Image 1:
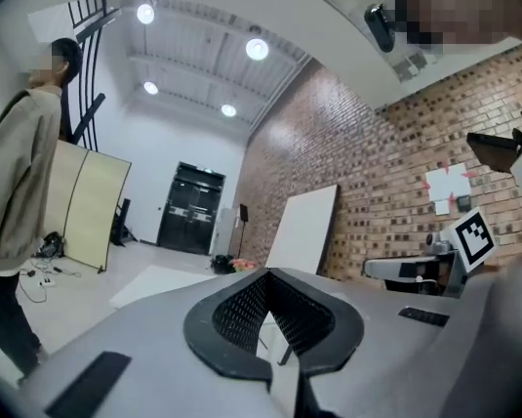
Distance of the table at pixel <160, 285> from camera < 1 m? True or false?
True

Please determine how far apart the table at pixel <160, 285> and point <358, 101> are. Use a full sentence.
The Euclidean distance from the table at pixel <160, 285> to point <358, 101> measures 2.52 m.

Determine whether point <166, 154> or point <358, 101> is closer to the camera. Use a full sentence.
Looking at point <166, 154> and point <358, 101>, the camera sits closer to point <358, 101>.

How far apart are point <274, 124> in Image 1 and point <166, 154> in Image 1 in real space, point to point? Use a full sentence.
The vector from point <274, 124> in Image 1 to point <166, 154> in Image 1 has a length of 4.18 m.

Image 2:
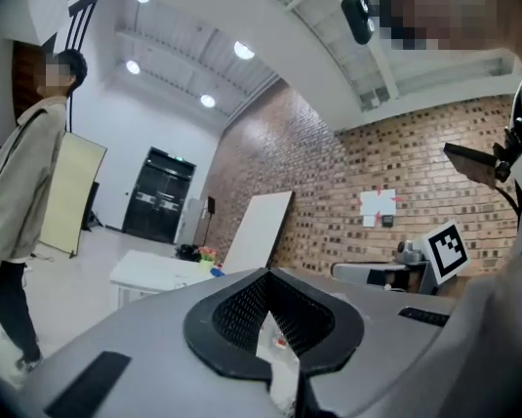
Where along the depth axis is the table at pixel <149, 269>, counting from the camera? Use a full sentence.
The estimated depth of the table at pixel <149, 269> from the camera is 0.83 m.

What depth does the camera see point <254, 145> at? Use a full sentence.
Point <254, 145> sits 3.15 m from the camera.

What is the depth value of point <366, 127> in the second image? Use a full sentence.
Point <366, 127> in the second image lies at roughly 1.24 m from the camera.

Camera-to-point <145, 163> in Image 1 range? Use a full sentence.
From the lens, point <145, 163> in Image 1 is about 4.48 m away.

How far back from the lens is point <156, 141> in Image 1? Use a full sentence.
Point <156, 141> in Image 1 sits 4.66 m from the camera.

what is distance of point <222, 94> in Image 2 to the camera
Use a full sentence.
From where the picture was taken, point <222, 94> in Image 2 is about 4.81 m away.

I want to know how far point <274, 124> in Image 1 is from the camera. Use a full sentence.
The camera is separated from point <274, 124> in Image 1 by 3.74 m.

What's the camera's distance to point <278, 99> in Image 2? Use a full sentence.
The distance from the camera to point <278, 99> in Image 2 comes out to 2.96 m.

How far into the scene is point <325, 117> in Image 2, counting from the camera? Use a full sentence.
The camera is separated from point <325, 117> in Image 2 by 1.39 m.

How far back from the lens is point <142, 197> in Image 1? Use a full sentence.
The photo places point <142, 197> in Image 1 at a depth of 4.45 m.

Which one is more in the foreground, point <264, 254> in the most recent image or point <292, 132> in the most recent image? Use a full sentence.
Depth-wise, of point <264, 254> in the most recent image and point <292, 132> in the most recent image, the nearer is point <264, 254> in the most recent image.

